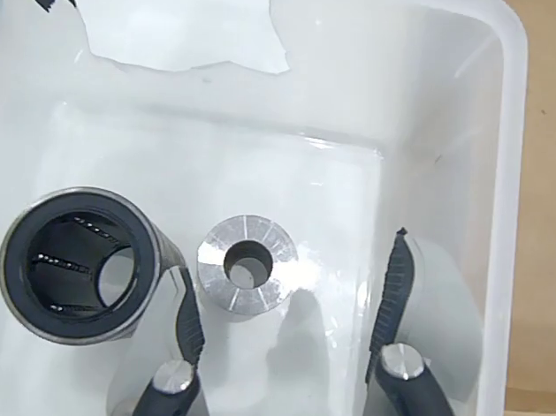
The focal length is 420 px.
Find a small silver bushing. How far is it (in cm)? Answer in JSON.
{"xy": [245, 261], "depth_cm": 17.8}
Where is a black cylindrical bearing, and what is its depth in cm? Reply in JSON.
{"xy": [84, 261], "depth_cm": 17.5}
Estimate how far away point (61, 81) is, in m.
0.20
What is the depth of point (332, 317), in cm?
21.2
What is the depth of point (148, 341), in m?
0.10
